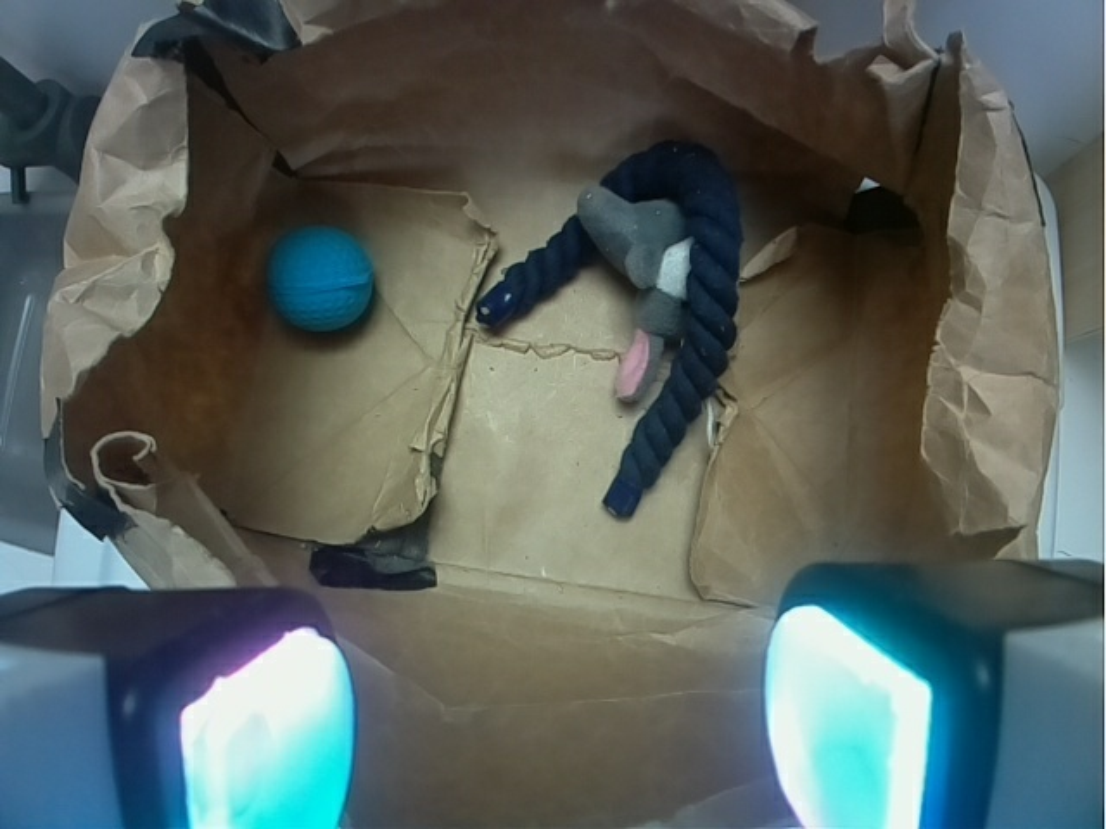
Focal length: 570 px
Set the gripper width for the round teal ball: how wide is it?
~0.039m
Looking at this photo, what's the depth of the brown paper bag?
~0.226m
